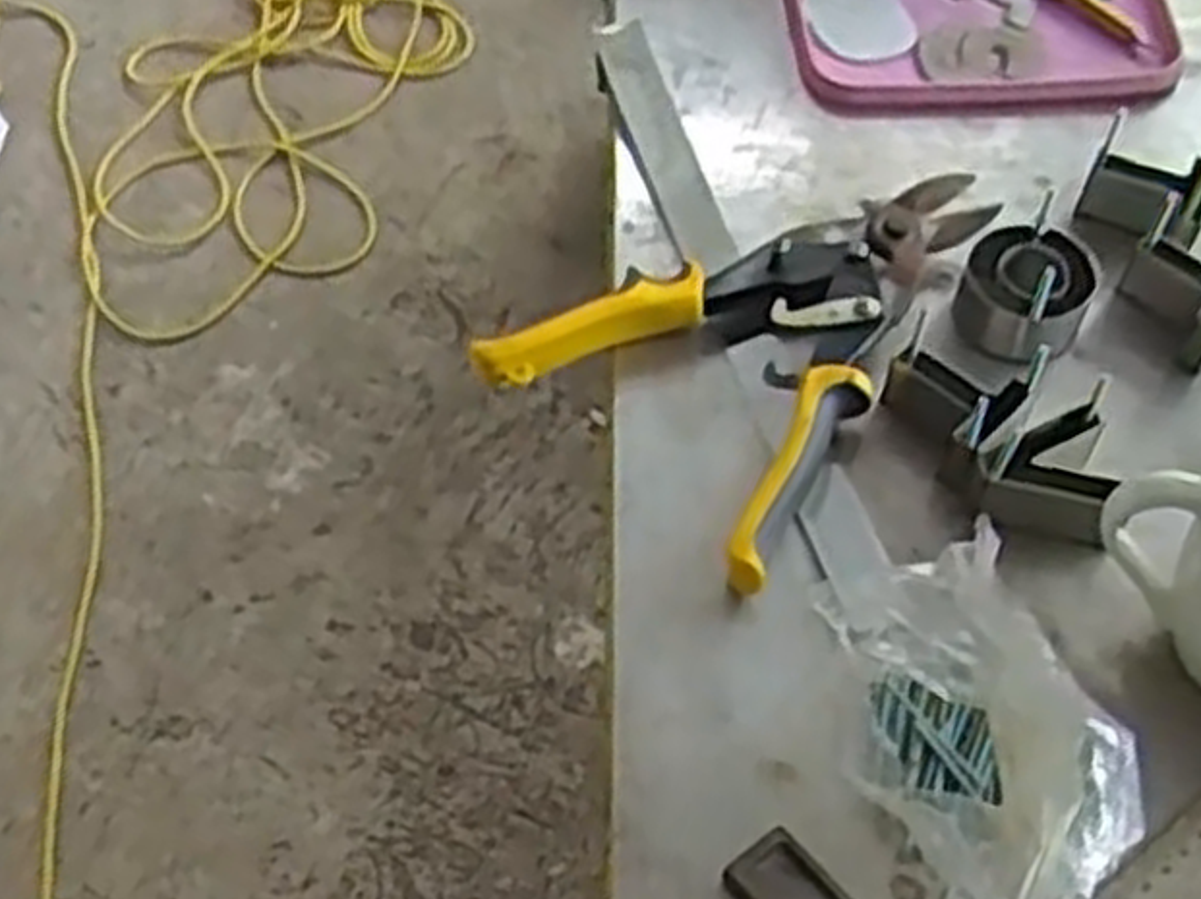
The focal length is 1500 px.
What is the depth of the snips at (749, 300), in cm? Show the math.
Edge pixels: (473, 365), (997, 205)
Real size ~ 23.3 cm
Size in the image = sqrt((997 - 473)**2 + (365 - 205)**2) = 548 px
Depth = focal length * real size / size in the image = 1500 * 23.3 / 548 = 63.8 cm
